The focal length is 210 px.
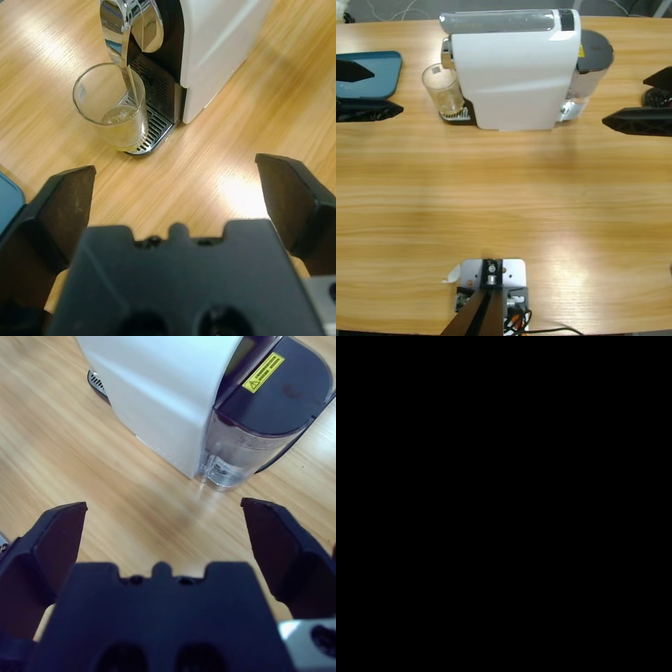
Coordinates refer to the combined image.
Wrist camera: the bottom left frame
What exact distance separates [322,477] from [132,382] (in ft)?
1.023

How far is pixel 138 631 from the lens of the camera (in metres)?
0.043

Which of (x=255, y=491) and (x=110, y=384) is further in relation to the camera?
(x=255, y=491)

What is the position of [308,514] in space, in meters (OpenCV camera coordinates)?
(0.213, 0.016, 0.321)

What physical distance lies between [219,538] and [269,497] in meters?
0.101

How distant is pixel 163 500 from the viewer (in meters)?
0.335

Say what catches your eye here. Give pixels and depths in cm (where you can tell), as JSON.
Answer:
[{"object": "white coffee machine", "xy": [163, 384], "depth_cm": 19.8}, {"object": "dark water tank", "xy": [267, 412]}]

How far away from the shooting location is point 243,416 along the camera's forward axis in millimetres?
177

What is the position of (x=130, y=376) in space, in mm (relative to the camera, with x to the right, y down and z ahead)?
(-40, -135, 226)

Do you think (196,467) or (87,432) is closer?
(196,467)

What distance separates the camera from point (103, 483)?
1.136 ft

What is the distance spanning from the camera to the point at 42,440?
370mm

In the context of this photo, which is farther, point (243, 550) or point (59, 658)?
point (243, 550)

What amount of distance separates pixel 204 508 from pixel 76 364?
0.372 metres

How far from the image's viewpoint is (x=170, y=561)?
1.019ft

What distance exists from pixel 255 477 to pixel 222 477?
0.088 metres

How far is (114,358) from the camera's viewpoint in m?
0.221

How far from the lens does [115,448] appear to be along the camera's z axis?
361mm
